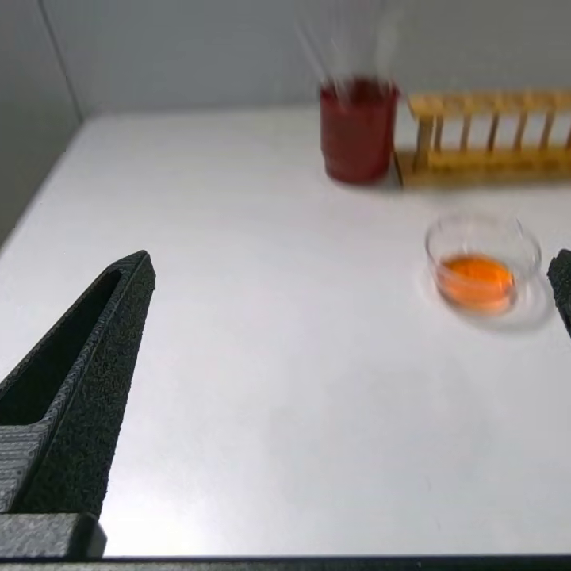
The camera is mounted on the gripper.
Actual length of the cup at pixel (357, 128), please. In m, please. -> Approximately 0.112 m.
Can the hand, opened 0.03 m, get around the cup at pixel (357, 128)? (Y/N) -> N
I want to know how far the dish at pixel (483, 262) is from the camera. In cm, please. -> It's roughly 43.6 cm from the lens.
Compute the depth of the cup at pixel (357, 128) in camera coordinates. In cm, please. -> The camera is 49.5 cm from the cup at pixel (357, 128).
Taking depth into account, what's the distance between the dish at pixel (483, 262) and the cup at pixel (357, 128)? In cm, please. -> It comes to 17.8 cm.
